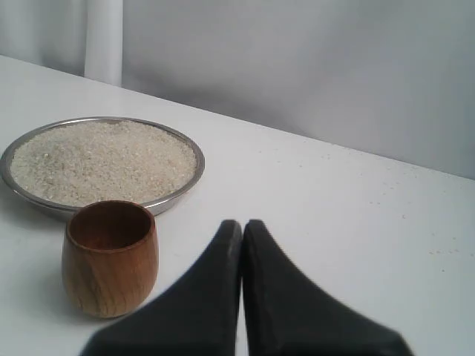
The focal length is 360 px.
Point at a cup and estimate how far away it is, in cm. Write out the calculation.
Location: (110, 258)
Edges: (110, 200), (110, 317)
Span in pixels = 317 − 200 = 117 px
Physical span ≈ 9.4 cm
Depth = focal length × physical span / span in pixels = 360 × 9.4 / 117 = 28.9 cm
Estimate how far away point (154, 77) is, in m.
0.81
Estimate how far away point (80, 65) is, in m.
0.83
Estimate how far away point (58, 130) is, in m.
0.51
